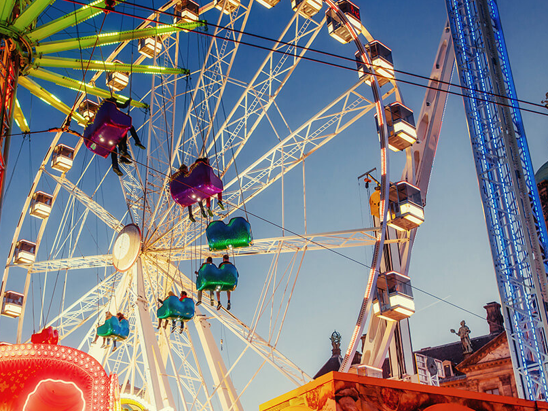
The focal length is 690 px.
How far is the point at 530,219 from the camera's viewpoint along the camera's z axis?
45.1 feet

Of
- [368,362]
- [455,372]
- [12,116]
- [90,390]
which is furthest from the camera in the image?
[455,372]

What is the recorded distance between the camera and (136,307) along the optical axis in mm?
16529

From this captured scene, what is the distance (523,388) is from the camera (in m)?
12.5

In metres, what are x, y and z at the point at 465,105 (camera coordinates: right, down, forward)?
(3.93, -2.06, 14.67)

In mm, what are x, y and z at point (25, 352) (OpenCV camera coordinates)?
(-2273, 1343, 6083)

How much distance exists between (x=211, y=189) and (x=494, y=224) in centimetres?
563

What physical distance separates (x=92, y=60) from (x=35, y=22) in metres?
1.34

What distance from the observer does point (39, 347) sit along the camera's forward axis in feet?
20.1

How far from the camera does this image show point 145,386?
1716 cm

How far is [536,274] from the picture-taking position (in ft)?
43.1

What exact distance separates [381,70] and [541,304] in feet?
19.5

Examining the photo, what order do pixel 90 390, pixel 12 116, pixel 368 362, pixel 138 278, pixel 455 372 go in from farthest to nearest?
pixel 455 372 → pixel 138 278 → pixel 368 362 → pixel 12 116 → pixel 90 390

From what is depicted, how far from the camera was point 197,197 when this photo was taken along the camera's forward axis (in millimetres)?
12544

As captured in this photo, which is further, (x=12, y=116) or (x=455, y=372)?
(x=455, y=372)

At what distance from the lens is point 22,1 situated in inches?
504

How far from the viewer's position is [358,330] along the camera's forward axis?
13.2 m

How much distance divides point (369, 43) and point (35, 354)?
41.2 feet

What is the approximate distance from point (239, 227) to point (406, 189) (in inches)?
151

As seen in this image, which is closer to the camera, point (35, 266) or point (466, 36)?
point (466, 36)

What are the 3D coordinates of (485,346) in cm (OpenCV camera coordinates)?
(1024, 690, 3431)

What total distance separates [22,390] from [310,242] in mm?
10769

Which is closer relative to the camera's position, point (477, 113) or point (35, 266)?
point (477, 113)
